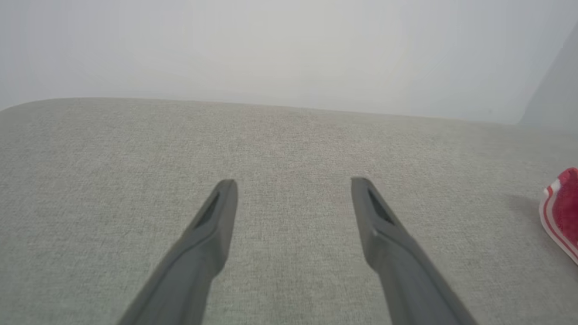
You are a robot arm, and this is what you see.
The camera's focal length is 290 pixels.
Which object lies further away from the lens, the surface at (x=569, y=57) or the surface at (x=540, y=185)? surface at (x=569, y=57)
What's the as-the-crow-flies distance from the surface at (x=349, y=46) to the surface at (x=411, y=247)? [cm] 55.8
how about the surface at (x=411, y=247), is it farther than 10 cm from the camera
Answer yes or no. no
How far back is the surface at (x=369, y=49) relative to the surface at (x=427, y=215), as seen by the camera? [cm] 31.9
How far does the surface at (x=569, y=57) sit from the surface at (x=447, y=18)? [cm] 34.4
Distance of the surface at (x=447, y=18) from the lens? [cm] 54.1
